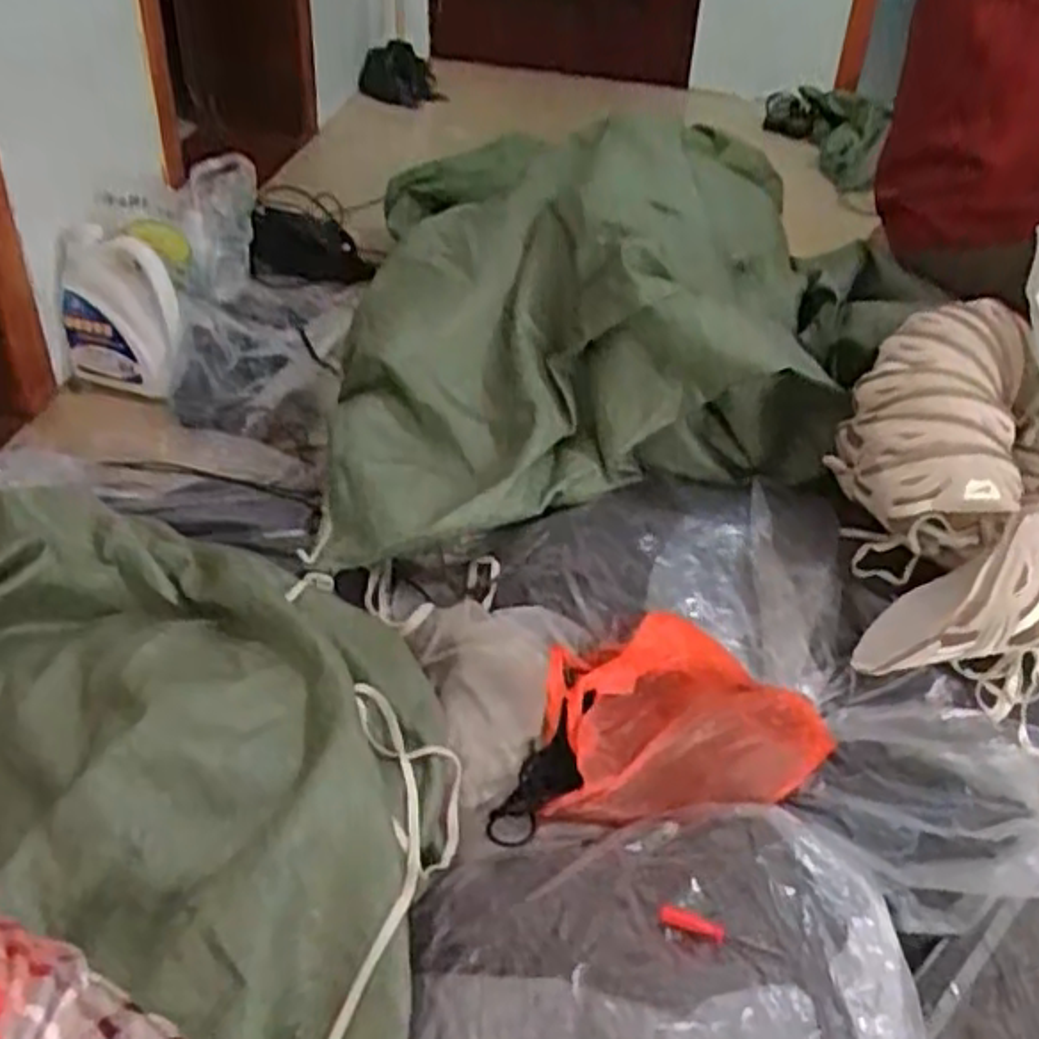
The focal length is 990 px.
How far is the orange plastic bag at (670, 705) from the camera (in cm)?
91.2
